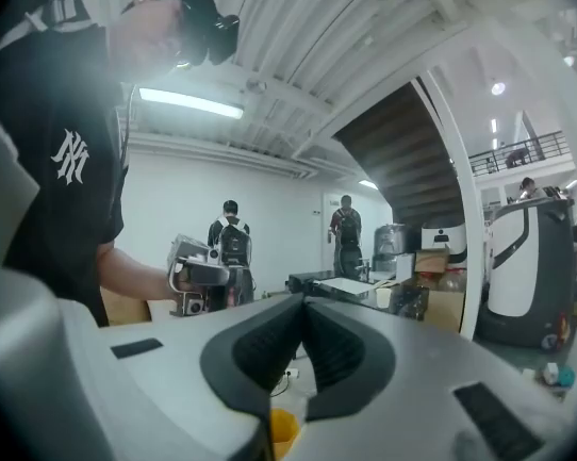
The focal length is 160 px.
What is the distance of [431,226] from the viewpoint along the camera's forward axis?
1.374 meters

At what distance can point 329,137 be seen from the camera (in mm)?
1994

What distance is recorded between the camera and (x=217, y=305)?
25.1cm

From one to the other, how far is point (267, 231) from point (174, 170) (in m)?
1.881

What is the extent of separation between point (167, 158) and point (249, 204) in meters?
1.606

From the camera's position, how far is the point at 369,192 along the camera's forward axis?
4.174 m

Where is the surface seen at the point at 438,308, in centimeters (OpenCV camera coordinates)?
(99.3, 55.1, 78.7)

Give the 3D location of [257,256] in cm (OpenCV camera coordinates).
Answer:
(-54.0, 44.1, 276.1)

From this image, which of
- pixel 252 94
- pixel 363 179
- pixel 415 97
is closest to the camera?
pixel 415 97

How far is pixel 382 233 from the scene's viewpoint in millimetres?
2015

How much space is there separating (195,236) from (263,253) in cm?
114.7

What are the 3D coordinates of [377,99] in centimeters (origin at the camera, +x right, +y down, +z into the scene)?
(90.2, -134.7, 121.7)

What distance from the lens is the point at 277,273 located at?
2.910 meters

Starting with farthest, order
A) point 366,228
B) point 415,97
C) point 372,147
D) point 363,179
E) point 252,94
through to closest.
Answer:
1. point 366,228
2. point 363,179
3. point 372,147
4. point 252,94
5. point 415,97

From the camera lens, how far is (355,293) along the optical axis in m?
0.867

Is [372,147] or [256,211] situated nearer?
[372,147]

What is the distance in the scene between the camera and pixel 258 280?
9.012 ft

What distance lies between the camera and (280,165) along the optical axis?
2.654m

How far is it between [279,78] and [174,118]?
5.352ft

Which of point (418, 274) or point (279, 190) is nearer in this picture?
point (418, 274)

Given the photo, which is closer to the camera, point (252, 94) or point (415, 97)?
point (415, 97)

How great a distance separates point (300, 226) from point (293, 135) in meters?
1.682

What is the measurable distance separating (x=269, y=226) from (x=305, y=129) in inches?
67.64
